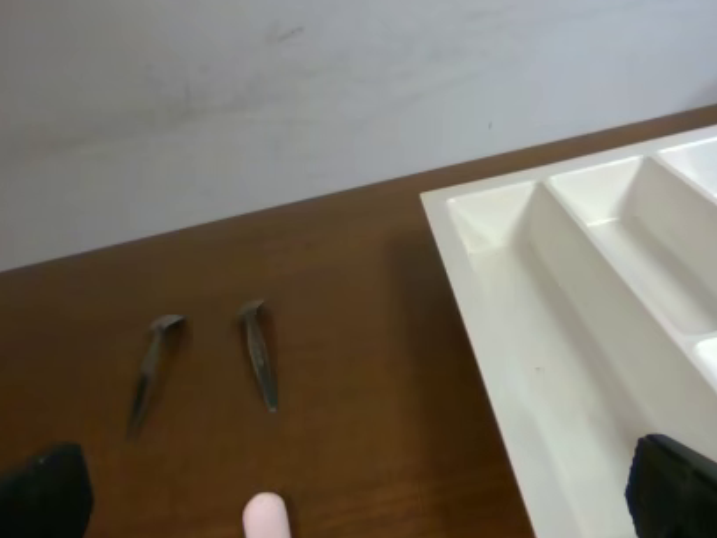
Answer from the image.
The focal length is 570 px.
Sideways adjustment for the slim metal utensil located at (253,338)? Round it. Left 8 cm
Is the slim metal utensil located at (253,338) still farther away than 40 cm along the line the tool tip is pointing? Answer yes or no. No
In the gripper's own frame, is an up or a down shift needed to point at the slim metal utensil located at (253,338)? Down
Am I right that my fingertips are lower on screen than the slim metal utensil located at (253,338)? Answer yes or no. Yes
